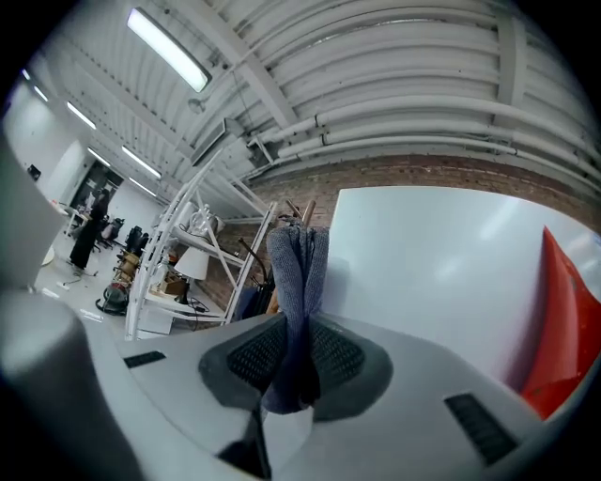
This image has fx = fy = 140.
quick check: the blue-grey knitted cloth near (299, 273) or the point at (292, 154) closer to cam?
the blue-grey knitted cloth near (299, 273)
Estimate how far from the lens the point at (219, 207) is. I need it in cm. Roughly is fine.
125 cm
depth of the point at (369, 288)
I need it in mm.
110 mm
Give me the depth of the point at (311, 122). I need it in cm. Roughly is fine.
87 cm
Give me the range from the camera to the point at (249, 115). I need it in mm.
1233 mm
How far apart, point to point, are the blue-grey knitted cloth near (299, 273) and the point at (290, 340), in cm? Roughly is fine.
5 cm
